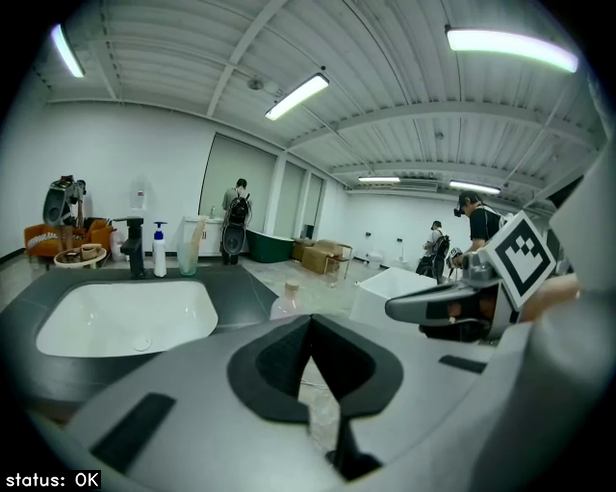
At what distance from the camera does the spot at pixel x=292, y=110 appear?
The spot at pixel x=292, y=110 sits about 6.3 feet away.
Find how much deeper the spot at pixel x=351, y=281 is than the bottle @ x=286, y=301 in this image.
Just about 8.2 feet.
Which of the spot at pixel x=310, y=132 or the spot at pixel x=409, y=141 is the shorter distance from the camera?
The closer one is the spot at pixel x=409, y=141.
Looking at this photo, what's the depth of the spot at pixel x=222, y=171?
8.2 feet, roughly.
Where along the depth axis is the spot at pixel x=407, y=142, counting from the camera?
6.7 feet from the camera.
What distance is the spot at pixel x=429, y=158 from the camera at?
It's roughly 7.1 feet from the lens.
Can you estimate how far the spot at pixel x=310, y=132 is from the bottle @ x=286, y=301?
Somewhere around 10.7 feet.
